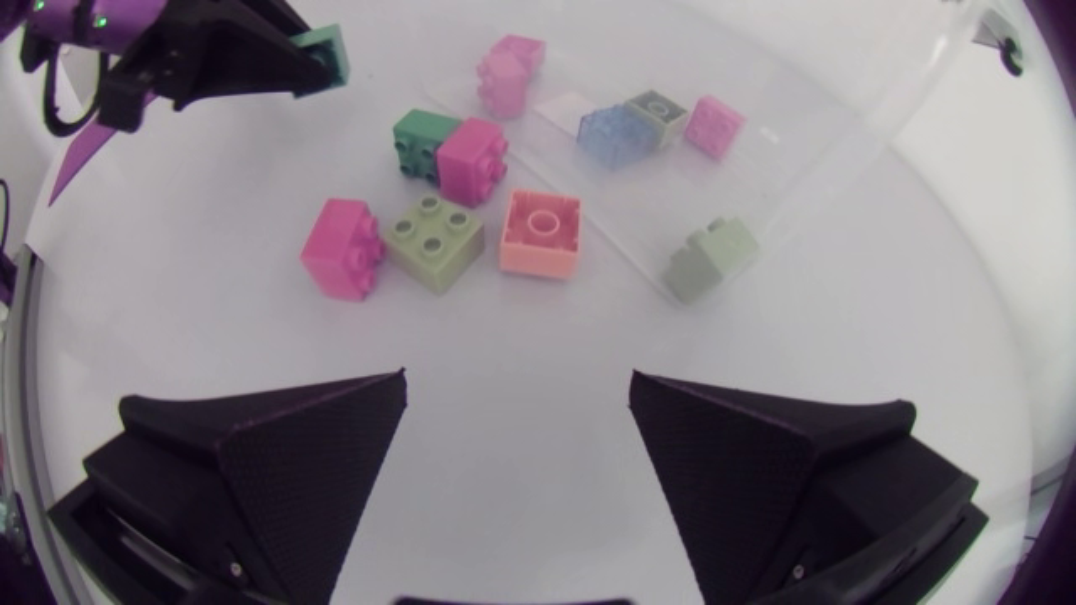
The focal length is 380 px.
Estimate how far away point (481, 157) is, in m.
0.166
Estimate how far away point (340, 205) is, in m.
0.144
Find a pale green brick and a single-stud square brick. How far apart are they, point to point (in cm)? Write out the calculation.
Pale green brick: pixel (434, 241), depth ≈ 15.0 cm
Single-stud square brick: pixel (540, 236), depth ≈ 15.5 cm
Gap in the image plane ≈ 4.2 cm
Depth gap = 15.5 - 15.0 = 0.5 cm
Straight-line distance = sqrt(gap in the image plane^2 + depth gap^2) = sqrt(4.2^2 + 0.5^2) = 4.2 cm
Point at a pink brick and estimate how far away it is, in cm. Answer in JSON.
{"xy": [345, 246], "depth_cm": 13.4}
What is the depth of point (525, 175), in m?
0.201
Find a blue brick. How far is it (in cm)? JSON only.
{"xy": [617, 135], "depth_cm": 19.5}
